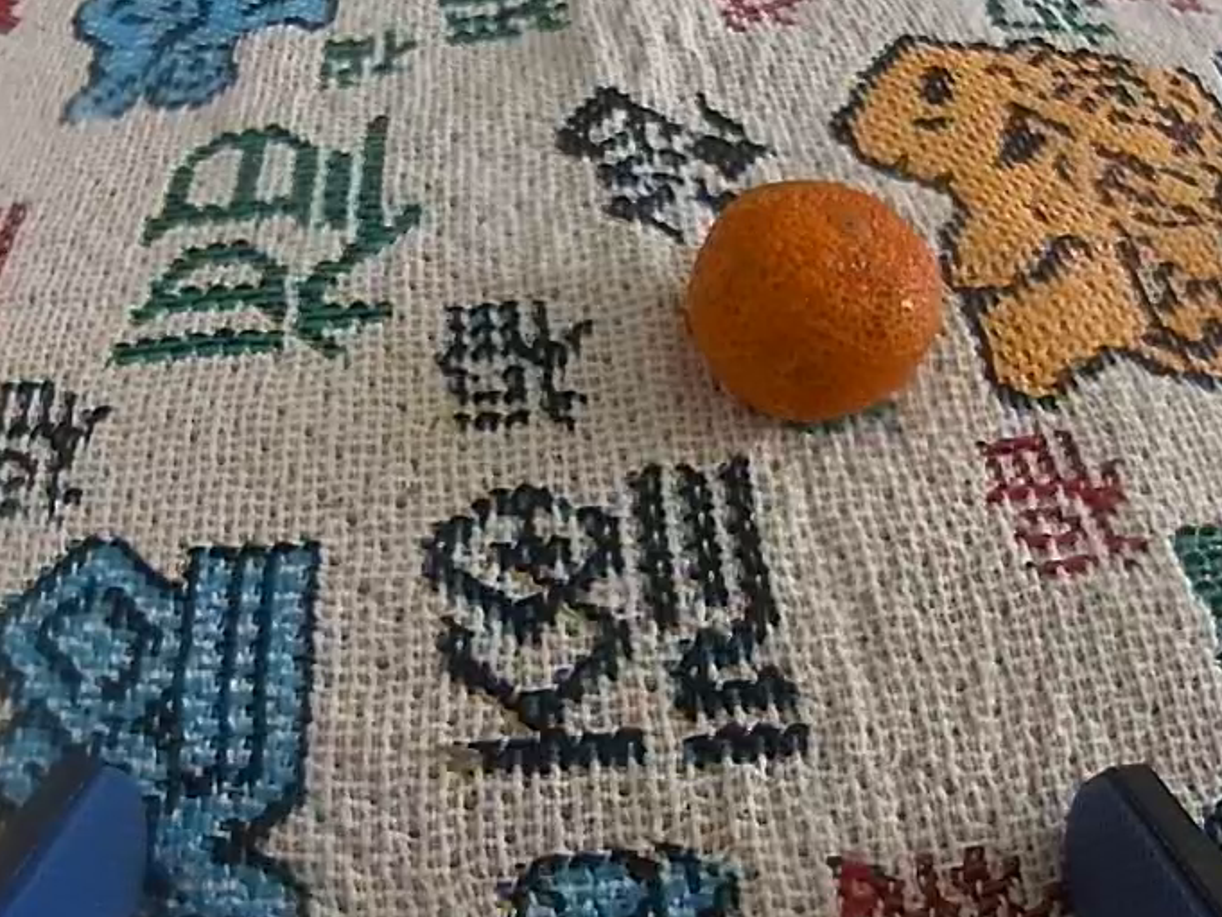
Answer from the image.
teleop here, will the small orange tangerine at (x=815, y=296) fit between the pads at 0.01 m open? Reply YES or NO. NO
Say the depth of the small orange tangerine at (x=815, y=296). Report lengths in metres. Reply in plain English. It's 0.129 m away.
